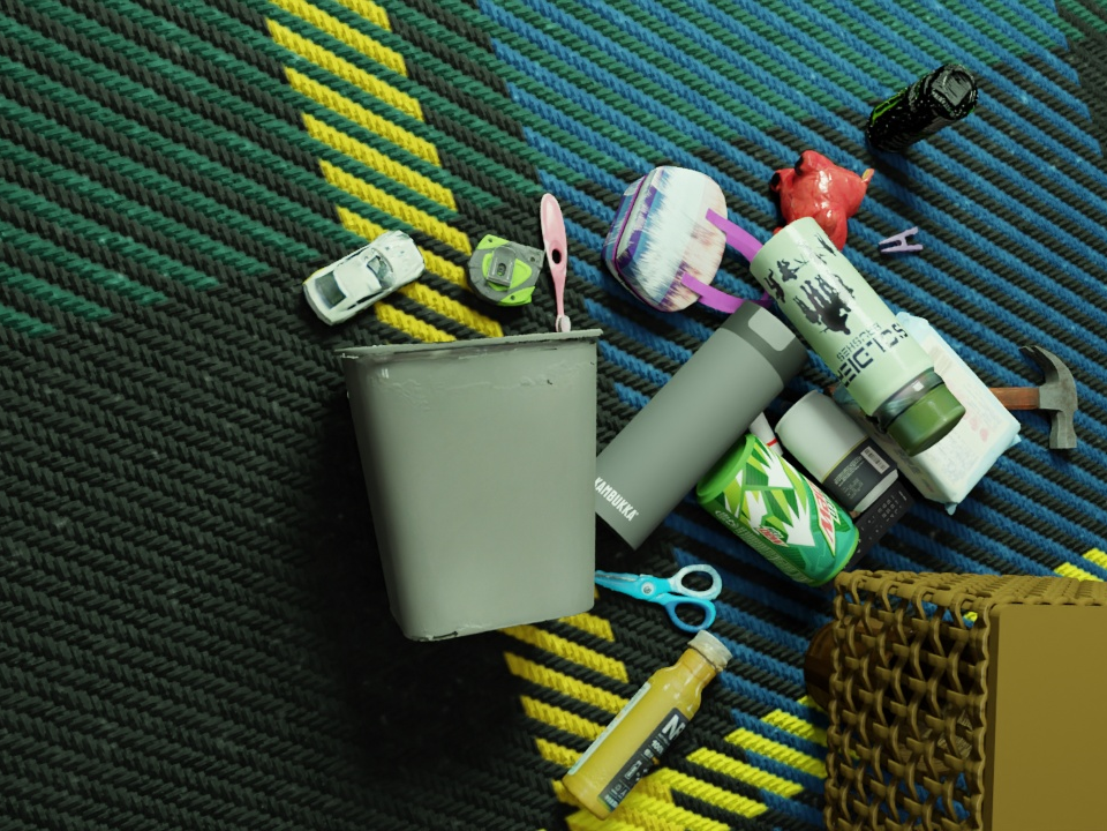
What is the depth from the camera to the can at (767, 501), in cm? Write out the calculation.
Opposite edges: (719, 462), (845, 566)
Physical span parallel to the image plane ≈ 15.4 cm
Span in the image = √((845 − 719)² + (566 − 462)²) = 163 px
Focal length ≈ 1060 px
Depth = focal length × physical span / span in the image = 1060 × 15.4 / 163 = 100.1 cm
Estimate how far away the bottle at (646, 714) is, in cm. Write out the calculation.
Opposite edges: (720, 642), (578, 804)
Physical span parallel to the image plane ≈ 19.6 cm
Span in the image = √((720 − 578)² + (804 − 642)²) = 215 px
Depth = focal length × physical span / span in the image = 1060 × 19.6 / 215 = 96.6 cm
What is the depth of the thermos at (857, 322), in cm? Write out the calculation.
Opposite edges: (774, 236), (941, 440)
Physical span parallel to the image plane ≈ 23.8 cm
Span in the image = √((941 − 774)² + (440 − 236)²) = 264 px
Depth = focal length × physical span / span in the image = 1060 × 23.8 / 264 = 95.6 cm
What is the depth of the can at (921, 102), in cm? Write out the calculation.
Opposite edges: (868, 142), (974, 79)
Physical span parallel to the image plane ≈ 12.2 cm
Span in the image = √((974 − 868)² + (142 − 79)²) = 123 px
Depth = focal length × physical span / span in the image = 1060 × 12.2 / 123 = 105.1 cm
